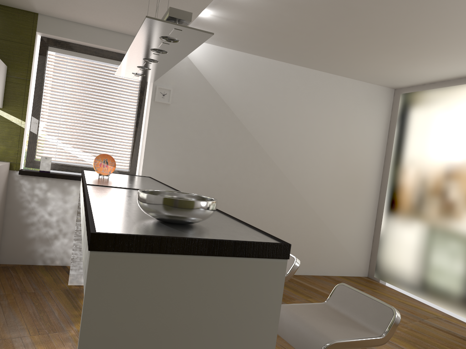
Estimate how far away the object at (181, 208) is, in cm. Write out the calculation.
Edge pixels: (137, 202), (215, 209)
Real size ≈ 31.0 cm
Size in the image = √((215 - 137)² + (209 - 202)²) = 78 px
Focal length ≈ 400 px
Distance from the camera = focal length × real size / size in the image = 400 × 31.0 / 78 = 159.0 cm
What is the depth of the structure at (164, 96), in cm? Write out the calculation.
Edge pixels: (155, 93), (171, 96)
Real size ≈ 18.8 cm
Size in the image = √((171 - 155)² + (96 - 93)²) = 16 px
Distance from the camera = focal length × real size / size in the image = 400 × 18.8 / 16 = 470.0 cm
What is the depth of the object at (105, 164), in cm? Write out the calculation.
Edge pixels: (93, 164), (115, 164)
Real size ≈ 18.8 cm
Size in the image = 115 - 93 = 22 px
Distance from the camera = focal length × real size / size in the image = 400 × 18.8 / 22 = 341.8 cm
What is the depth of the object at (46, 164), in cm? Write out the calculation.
Edge pixels: (46, 156), (44, 171)
Real size ≈ 16.6 cm
Size in the image = √((46 - 44)² + (171 - 156)²) = 15 px
Distance from the camera = focal length × real size / size in the image = 400 × 16.6 / 15 = 442.7 cm
